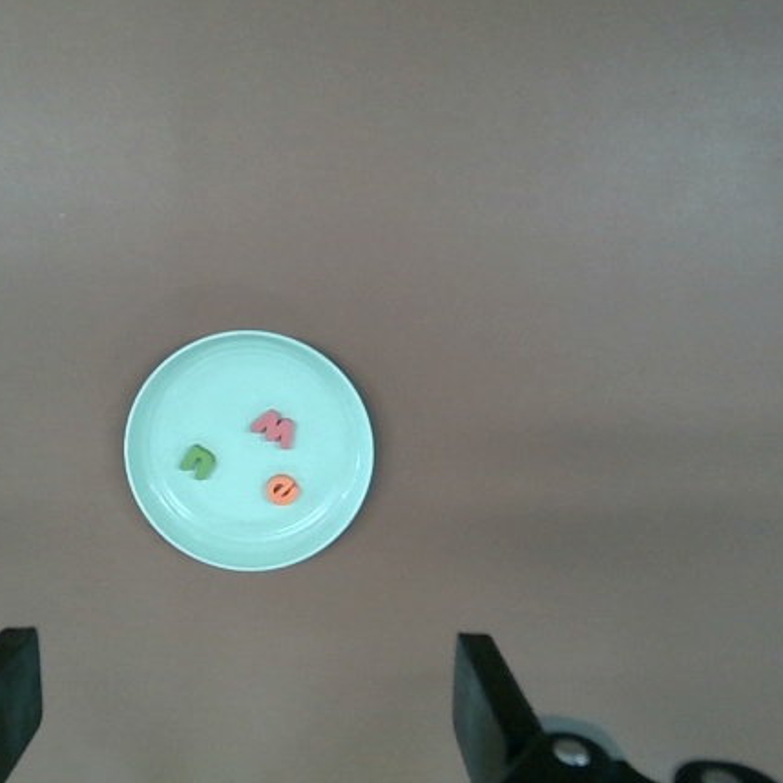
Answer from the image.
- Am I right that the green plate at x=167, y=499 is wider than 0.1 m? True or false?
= true
